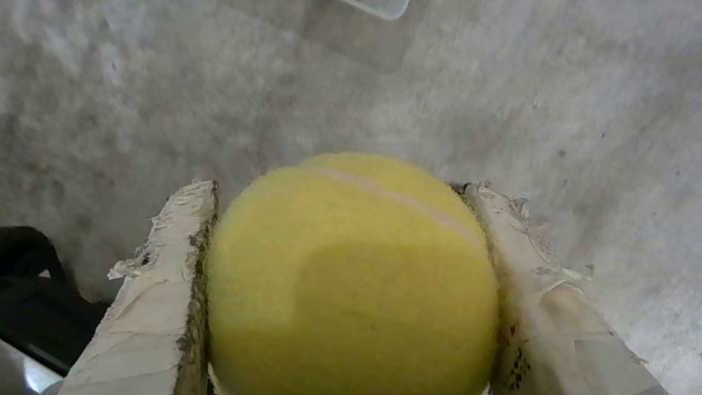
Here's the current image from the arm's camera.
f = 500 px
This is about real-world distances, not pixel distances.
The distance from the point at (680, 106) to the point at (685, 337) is 260 millimetres.
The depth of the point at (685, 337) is 582 millimetres.
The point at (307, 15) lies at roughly 474 millimetres from the camera.
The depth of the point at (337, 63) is 485 millimetres.
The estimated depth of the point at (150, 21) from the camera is 465 millimetres.
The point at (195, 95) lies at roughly 483 millimetres from the camera.
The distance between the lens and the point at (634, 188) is 534 millimetres.
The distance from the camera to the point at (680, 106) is 518 millimetres.
